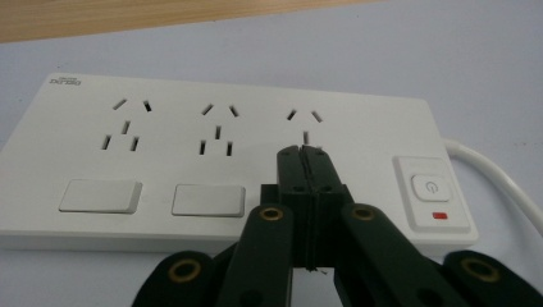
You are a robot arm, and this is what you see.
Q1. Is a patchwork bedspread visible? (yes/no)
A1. No.

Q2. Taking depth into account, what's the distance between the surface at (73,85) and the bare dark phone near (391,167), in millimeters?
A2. No bare dark phone in this image.

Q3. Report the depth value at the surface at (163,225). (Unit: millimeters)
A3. 111

